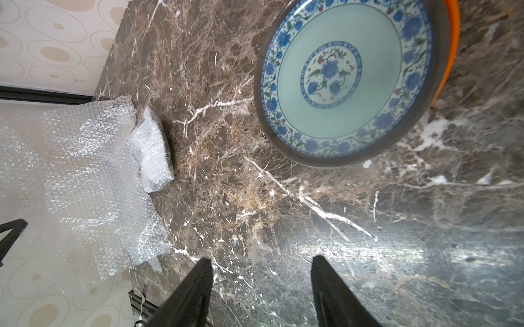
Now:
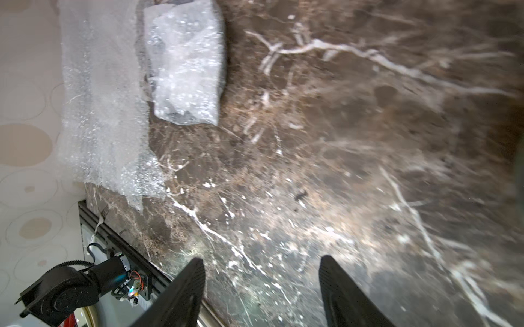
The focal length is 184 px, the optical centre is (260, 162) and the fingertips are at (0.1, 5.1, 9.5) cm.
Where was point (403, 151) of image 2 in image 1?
[247, 141]
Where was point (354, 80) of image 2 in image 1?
[216, 118]
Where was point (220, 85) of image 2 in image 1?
[167, 155]
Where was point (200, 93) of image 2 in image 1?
[157, 165]
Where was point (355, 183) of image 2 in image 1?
[240, 173]
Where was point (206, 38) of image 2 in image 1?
[154, 135]
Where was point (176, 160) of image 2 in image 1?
[167, 217]
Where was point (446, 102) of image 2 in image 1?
[248, 107]
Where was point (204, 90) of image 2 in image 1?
[159, 162]
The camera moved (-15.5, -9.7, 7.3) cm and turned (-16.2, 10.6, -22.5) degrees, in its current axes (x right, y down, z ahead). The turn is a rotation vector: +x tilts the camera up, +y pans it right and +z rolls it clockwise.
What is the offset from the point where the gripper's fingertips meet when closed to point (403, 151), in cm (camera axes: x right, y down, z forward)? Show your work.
Same point in image 1: (247, 141)
Lens distortion: small
Corrected for the turn = (247, 141) rotated by (16.2, -10.6, 22.5) degrees = (231, 74)
Disparity in x = 231 - 403 = -172 px
Pixels from centre = 231 - 260 = -29 px
Depth = (focal length × move right - pixels from centre × move ahead) / disparity = (184 × (-15.5) - (-29) × 7.3) / (-172) = (-2852 - (-211.7)) / (-172) = -2640.3 / (-172) = 15.4 cm
Right of the camera = (x - centre x) × depth / focal length = (403 - 260) × 15.4 / 184 = 12.0 cm
Down from the camera = (y - centre y) × depth / focal length = (151 - 162) × 15.4 / 184 = -0.9 cm
From the fingertips = (right, down, depth) - fingertips = (12.0, -0.9, 15.4) - (0.1, 5.1, 9.5) = (11.9, -6.0, 5.9) cm
Is that point where the fingertips would close? no
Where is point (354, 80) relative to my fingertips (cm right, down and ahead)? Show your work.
Same point in image 1: (216, 118)
Lens distortion: small
Corrected for the turn = (216, 118) rotated by (16.2, -10.6, 22.5) degrees = (206, 29)
Disparity in x = 206 - 354 = -148 px
Pixels from centre = 206 - 260 = -54 px
Depth = (focal length × move right - pixels from centre × move ahead) / disparity = (184 × (-15.5) - (-54) × 7.3) / (-148) = (-2852 - (-394.2)) / (-148) = -2457.8 / (-148) = 16.6 cm
Right of the camera ≈ 8.5 cm
Down from the camera ≈ -6.9 cm
From the fingertips = (right, down, depth) - fingertips = (8.5, -6.9, 16.6) - (0.1, 5.1, 9.5) = (8.4, -12.0, 7.1) cm
Is that point where the fingertips would close? no
